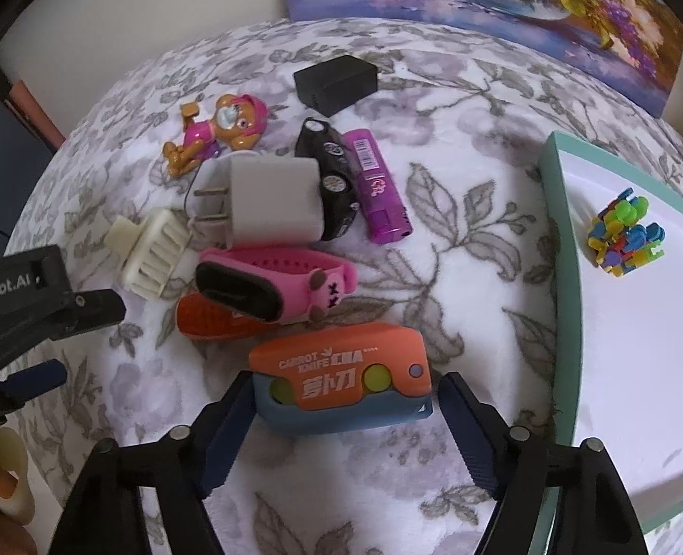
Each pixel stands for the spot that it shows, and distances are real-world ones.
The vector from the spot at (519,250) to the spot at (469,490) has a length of 12.1 centimeters.
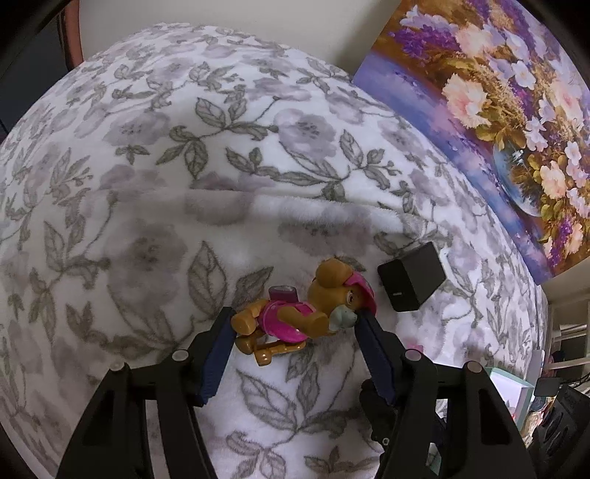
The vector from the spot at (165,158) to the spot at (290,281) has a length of 14.3 centimeters.
